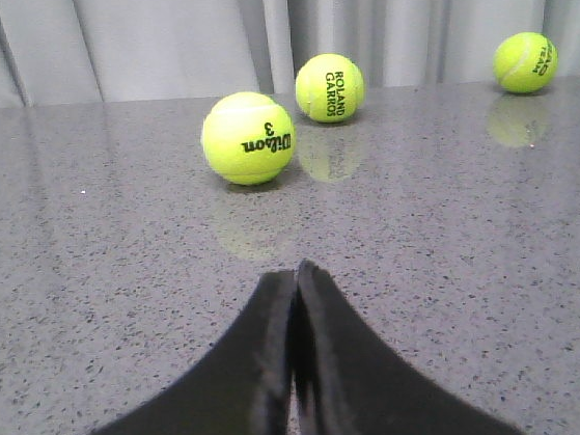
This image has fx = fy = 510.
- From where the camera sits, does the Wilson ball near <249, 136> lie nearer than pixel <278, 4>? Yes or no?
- Yes
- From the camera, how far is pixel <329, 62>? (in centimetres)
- 47.6 centimetres
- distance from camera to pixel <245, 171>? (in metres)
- 0.357 metres
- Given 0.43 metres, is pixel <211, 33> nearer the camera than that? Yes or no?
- No
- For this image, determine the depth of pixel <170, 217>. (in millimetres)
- 346 millimetres
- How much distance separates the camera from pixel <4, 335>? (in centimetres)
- 24.8 centimetres
